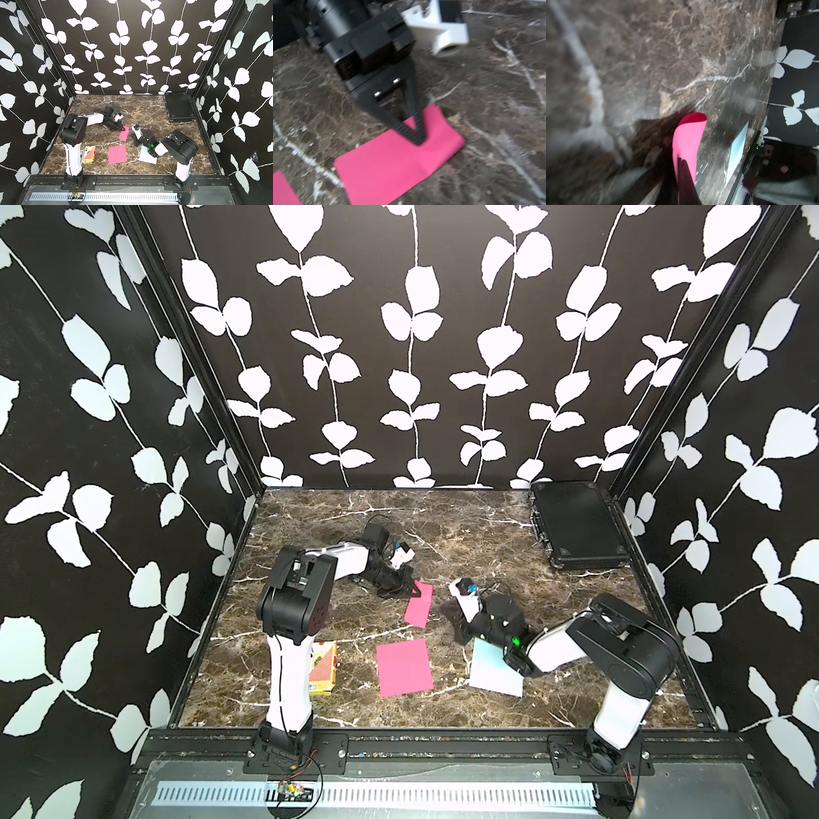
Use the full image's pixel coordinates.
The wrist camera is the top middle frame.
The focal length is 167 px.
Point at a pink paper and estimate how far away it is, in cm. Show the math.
Position in the image: (396, 167)
Endpoints: (346, 192), (450, 125)
Span in the image = sqrt((450 - 346)^2 + (192 - 125)^2) = 124 px
Physical span: about 12.5 cm
Depth = focal length * physical span / span in the image = 167 * 12.5 / 124 = 16.8 cm
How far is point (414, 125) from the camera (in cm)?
17.4
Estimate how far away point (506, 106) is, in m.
0.194
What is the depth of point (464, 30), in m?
0.171
